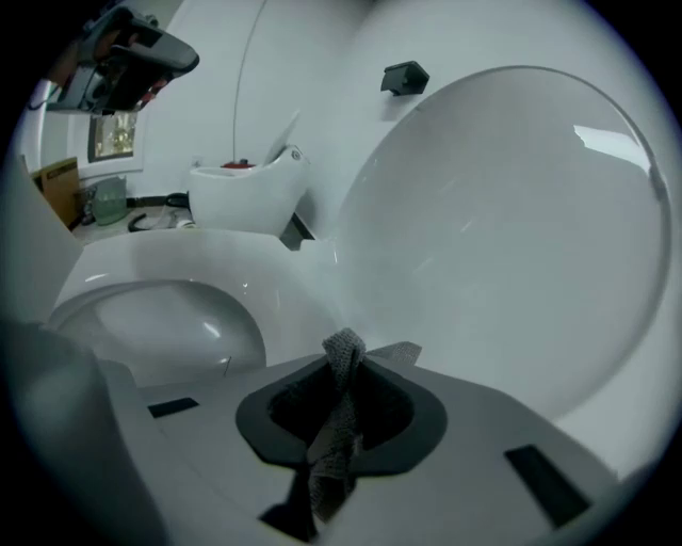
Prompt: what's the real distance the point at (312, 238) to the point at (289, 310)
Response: 1081 millimeters

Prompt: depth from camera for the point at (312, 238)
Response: 1208 millimeters

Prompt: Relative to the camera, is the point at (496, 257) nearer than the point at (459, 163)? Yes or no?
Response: yes

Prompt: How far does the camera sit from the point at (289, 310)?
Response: 195 millimeters

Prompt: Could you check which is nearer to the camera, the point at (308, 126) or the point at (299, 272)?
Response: the point at (299, 272)

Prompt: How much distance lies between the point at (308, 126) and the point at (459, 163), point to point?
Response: 1797 millimeters

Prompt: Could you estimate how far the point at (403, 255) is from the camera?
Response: 196 millimeters

